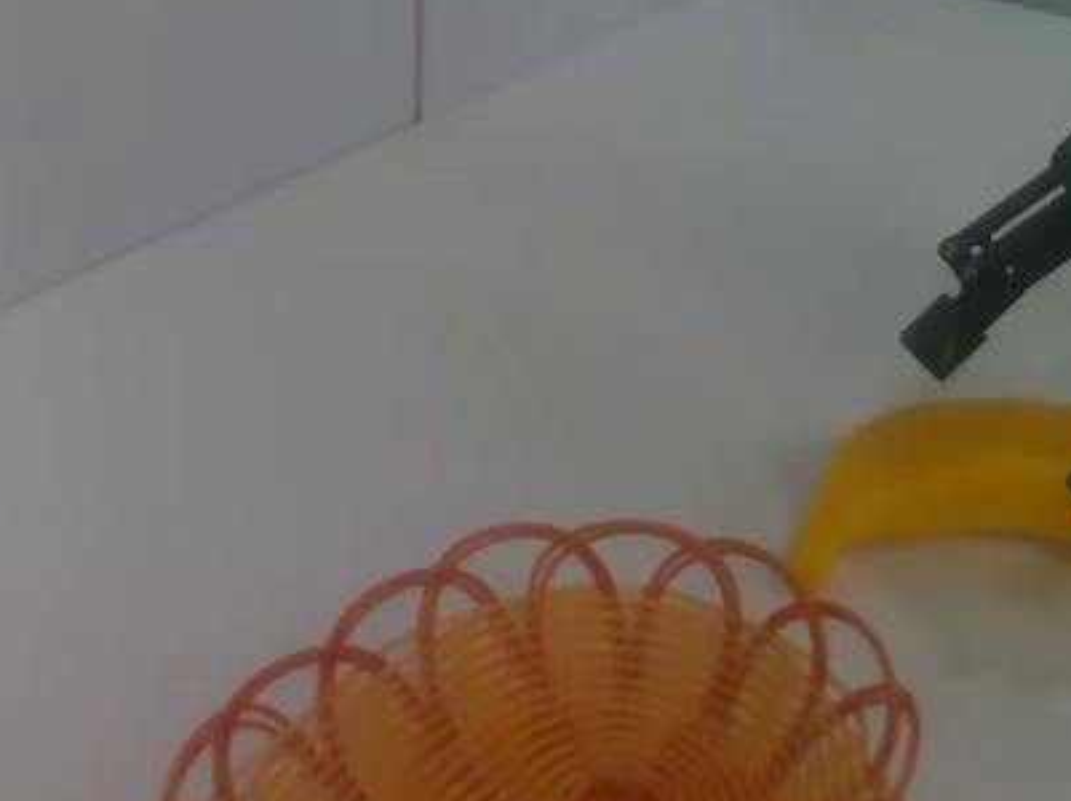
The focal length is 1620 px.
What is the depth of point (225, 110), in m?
0.637
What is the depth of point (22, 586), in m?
0.454
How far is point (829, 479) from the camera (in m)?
0.470
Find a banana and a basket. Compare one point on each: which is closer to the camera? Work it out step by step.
Banana: at (1026, 495), depth ~ 46.7 cm
Basket: at (546, 746), depth ~ 37.4 cm
Depths: 37.4 < 46.7
Closer: basket
